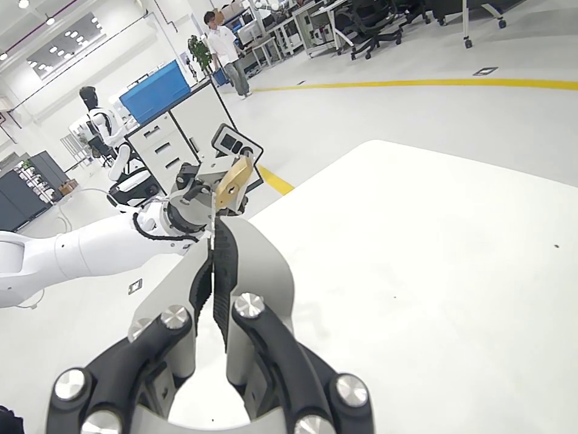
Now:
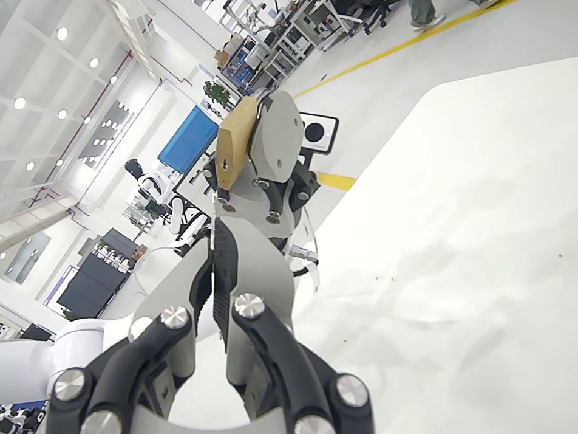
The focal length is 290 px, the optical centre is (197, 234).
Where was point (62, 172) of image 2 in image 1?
[2, 69]
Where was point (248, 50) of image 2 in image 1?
[244, 22]
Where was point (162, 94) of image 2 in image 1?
[143, 28]
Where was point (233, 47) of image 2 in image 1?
[231, 12]
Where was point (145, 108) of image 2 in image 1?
[120, 35]
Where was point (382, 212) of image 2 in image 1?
[299, 229]
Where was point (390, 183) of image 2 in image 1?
[313, 207]
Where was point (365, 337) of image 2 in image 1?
hidden
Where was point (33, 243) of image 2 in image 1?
out of view
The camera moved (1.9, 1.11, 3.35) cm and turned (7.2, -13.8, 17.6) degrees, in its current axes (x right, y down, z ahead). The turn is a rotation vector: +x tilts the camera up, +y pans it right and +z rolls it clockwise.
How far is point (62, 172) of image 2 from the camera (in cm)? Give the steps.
In image 1: (2, 69)
Lens distortion: too large to triangulate
Depth by eye ~ 726.8 cm
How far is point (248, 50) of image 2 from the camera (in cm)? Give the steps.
In image 1: (244, 22)
Lens distortion: small
Corrected for the turn = (244, 22) rotated by (-7.2, 13.8, -17.6) degrees = (251, 52)
Disparity in x = 251 - 248 = 3 px, too small to triangulate
Depth by eye ~ 596.5 cm
